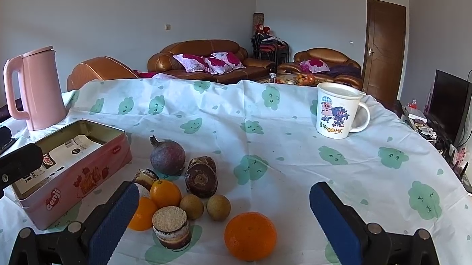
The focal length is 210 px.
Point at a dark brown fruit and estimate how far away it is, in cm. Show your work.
Position in the image: (201, 181)
Endpoints: (185, 180), (217, 180)
Size in pixels = 217 - 185 = 32 px
True size ≈ 3.8 cm
Depth = focal length × true size / size in pixels = 210 × 3.8 / 32 = 24.9 cm
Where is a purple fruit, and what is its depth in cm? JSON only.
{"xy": [168, 155], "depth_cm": 25.7}
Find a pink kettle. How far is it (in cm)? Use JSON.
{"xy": [54, 111], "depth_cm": 42.4}
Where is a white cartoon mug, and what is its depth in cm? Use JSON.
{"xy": [339, 102], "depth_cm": 33.9}
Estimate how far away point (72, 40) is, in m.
1.787
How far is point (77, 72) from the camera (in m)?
1.413
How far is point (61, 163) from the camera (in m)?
0.272
